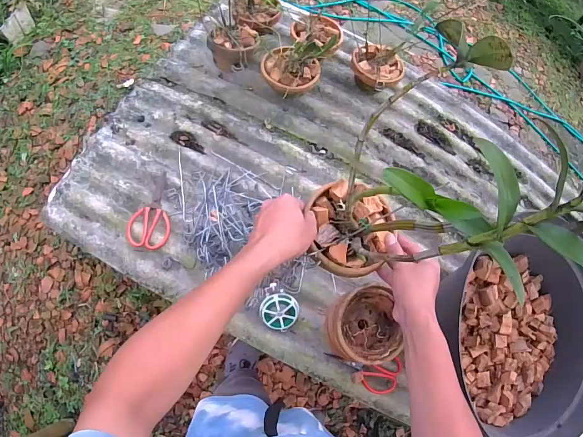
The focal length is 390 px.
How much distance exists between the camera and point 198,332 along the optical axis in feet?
1.25

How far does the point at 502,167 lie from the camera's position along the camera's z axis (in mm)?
300

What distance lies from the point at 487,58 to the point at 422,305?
0.31 meters

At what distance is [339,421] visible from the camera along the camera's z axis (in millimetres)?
1293

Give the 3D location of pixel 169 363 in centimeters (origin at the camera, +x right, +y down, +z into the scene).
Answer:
(-12.0, 13.9, 34.5)

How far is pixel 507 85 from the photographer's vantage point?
1.84 m

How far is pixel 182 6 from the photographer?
175.3cm

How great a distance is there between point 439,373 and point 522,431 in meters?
0.43

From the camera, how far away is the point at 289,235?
1.551 feet

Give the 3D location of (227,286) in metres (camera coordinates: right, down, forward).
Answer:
(-0.070, 0.073, 0.411)

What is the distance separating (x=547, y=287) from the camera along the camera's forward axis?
2.533ft

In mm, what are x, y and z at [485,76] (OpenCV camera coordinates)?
(1052, -821, 1824)

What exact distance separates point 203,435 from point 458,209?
47.2 cm

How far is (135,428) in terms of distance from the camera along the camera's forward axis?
0.29 m

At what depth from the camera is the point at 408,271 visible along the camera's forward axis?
496mm
